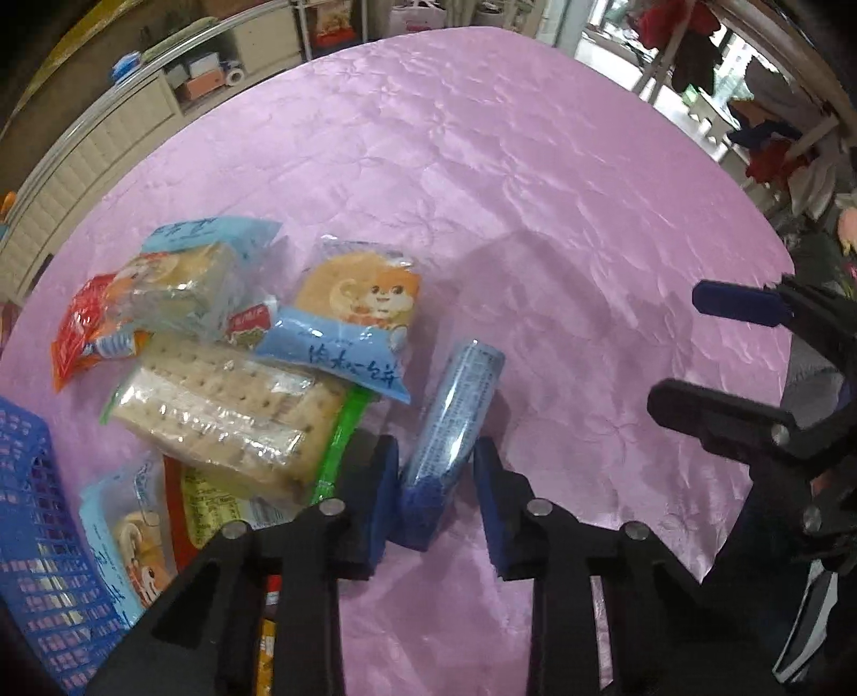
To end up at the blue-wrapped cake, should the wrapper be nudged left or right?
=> left
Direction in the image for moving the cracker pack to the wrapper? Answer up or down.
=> up
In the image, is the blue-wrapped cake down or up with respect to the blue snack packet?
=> up
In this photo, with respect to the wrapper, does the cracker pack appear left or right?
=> left
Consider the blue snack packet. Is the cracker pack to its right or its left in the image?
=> left
